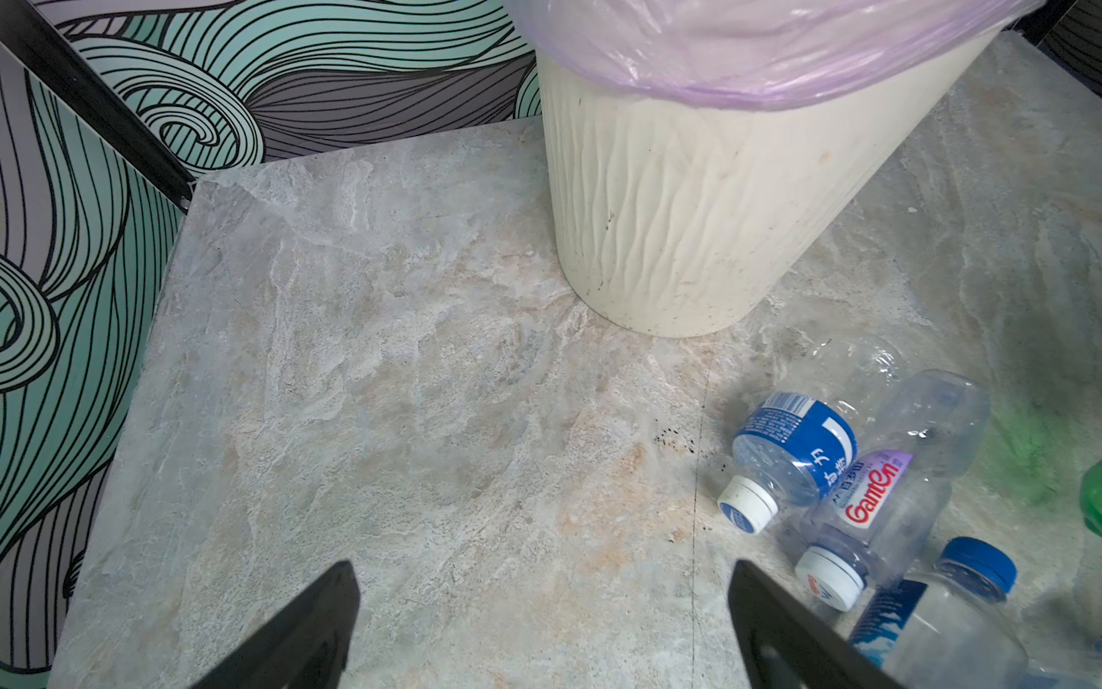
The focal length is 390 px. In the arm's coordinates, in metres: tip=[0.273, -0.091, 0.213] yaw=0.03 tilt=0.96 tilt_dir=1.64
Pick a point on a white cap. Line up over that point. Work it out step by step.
White cap: pixel (748, 506)
Going straight down, the gripper lands at: (556, 578)
Error right in the picture ≈ 0.126 m
Error up in the picture ≈ 0.038 m
Picture right, in the arm's axes = (cos(yaw), sin(yaw)) = (cos(0.03), sin(0.03)) = (1.000, 0.030)
Picture up, in the arm's axes = (-sin(yaw), cos(yaw)) = (-0.030, 1.000)
Move = error right · picture right + error up · picture up = 0.126 · (1.000, 0.030) + 0.038 · (-0.030, 1.000) = (0.125, 0.042) m
Target = tip + move = (0.273, -0.091) + (0.125, 0.042) = (0.398, -0.049) m
Distance to move = √(0.125² + 0.042²) = 0.132 m
Already lined up (within 0.02 m)? 0.132 ≥ 0.02, so no
